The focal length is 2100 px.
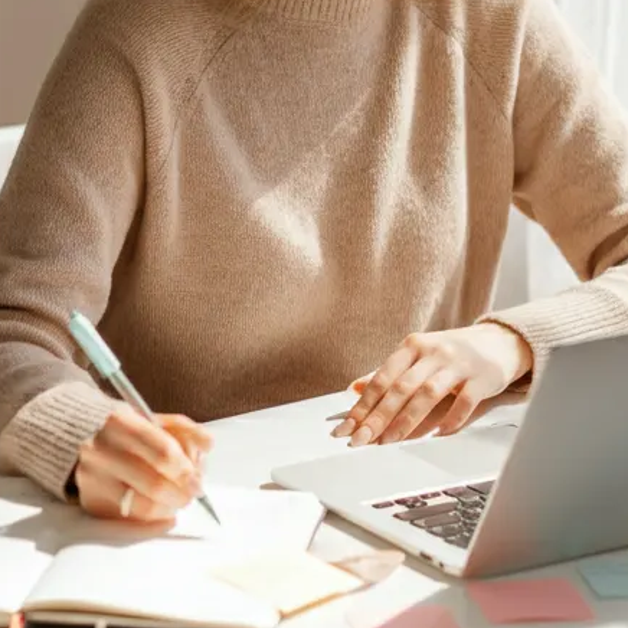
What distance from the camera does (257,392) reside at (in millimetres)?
1888

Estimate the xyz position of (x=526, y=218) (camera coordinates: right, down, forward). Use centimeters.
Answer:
(22, -10, 222)

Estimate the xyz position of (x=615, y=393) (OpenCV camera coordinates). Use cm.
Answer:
(18, 5, 127)

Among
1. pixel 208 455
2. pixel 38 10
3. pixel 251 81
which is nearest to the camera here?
pixel 208 455

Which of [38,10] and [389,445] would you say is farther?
[38,10]

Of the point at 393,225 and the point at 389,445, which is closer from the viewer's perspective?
the point at 389,445

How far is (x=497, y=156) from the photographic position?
1957 mm

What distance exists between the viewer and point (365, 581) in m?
1.34

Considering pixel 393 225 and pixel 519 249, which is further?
pixel 519 249

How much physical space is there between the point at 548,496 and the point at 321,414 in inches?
14.9

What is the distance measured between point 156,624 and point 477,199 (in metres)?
0.82

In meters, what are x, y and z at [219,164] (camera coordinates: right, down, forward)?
(-0.08, -0.13, 1.81)

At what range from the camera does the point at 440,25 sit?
1935 millimetres

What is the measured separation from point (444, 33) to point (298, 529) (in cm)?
68

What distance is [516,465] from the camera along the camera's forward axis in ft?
4.16

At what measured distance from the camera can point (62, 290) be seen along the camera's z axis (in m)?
1.67

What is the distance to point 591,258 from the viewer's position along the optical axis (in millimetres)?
1952

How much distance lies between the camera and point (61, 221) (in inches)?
66.6

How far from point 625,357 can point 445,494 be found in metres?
0.24

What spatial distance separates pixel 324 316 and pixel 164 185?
208 mm

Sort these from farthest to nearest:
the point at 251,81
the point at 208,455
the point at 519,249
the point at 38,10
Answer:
the point at 38,10, the point at 519,249, the point at 251,81, the point at 208,455

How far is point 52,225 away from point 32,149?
0.08 metres

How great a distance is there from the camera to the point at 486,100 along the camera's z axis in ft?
6.37
